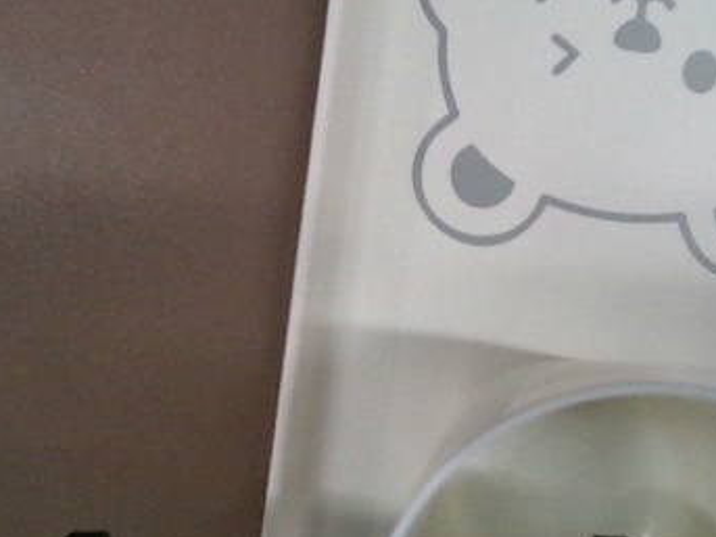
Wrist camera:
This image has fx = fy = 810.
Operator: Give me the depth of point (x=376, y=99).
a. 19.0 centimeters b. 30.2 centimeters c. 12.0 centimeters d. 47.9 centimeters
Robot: a
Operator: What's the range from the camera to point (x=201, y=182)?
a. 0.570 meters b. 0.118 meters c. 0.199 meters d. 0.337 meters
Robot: c
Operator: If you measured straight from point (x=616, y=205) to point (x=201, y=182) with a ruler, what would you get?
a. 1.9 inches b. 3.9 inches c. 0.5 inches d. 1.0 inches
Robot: b
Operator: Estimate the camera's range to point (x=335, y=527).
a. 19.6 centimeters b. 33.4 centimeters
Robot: a
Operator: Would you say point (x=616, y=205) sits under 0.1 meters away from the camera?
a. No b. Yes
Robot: a
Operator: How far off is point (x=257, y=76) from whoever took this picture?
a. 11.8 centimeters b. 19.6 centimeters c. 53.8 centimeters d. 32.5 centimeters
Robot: b
